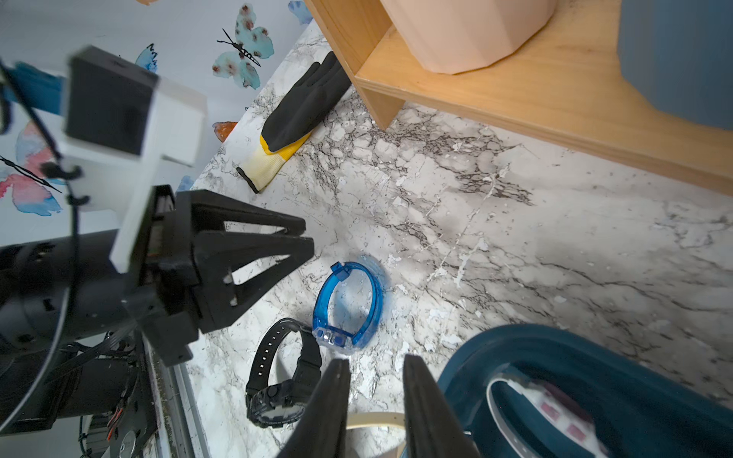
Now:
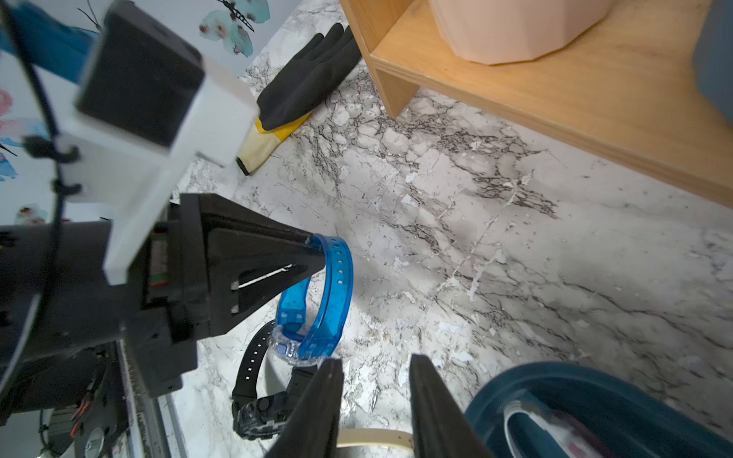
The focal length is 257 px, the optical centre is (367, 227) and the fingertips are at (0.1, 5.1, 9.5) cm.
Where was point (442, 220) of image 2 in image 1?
[429, 216]
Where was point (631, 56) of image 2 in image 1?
[571, 54]
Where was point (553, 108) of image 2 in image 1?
[508, 105]
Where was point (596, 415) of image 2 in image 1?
[569, 378]
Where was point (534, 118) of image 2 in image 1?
[491, 116]
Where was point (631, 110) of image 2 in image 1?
[572, 100]
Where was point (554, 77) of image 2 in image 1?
[508, 79]
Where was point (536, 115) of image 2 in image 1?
[492, 113]
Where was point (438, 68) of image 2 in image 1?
[411, 82]
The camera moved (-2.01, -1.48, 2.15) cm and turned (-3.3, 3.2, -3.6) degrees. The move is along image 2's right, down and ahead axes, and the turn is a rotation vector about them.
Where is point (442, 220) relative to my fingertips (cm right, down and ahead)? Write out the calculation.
Match in image 1: (429, 216)
Lens distortion: small
With the camera's turn undone = (429, 216) rotated by (3.3, -3.2, 3.6) degrees = (415, 205)
Shift in x = 415 - 442 = -27 px
Pixels from centre = 415 - 367 = 48 px
Depth = (focal length * move right - pixels from centre * move ahead) / shift = (257 * (-2.01) - 48 * 2.15) / (-27) = (-516.57 - 103.2) / (-27) = -619.77 / (-27) = 23.0 cm
Right of the camera = (x - centre x) * depth / focal length = (442 - 367) * 23.0 / 257 = 6.7 cm
Down from the camera = (y - centre y) * depth / focal length = (220 - 227) * 23.0 / 257 = -0.6 cm
From the fingertips = (right, down, depth) - fingertips = (6.7, -0.6, 23.0) - (0.1, 5.1, 9.5) = (6.6, -5.7, 13.5) cm
Between the fingers? no
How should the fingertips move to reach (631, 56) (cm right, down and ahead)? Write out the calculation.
Match in image 1: (571, 54)
Lens distortion: small
With the camera's turn undone = (571, 54) rotated by (3.3, -3.2, 3.6) degrees = (567, 53)
Shift in x = 567 - 631 = -64 px
Pixels from centre = 567 - 367 = 200 px
Depth = (focal length * move right - pixels from centre * move ahead) / shift = (257 * (-2.01) - 200 * 2.15) / (-64) = (-516.57 - 430) / (-64) = -946.57 / (-64) = 14.8 cm
Right of the camera ~ 15.3 cm
Down from the camera ~ -9.2 cm
From the fingertips = (right, down, depth) - fingertips = (15.3, -9.2, 14.8) - (0.1, 5.1, 9.5) = (15.2, -14.3, 5.3) cm
Between the fingers? no
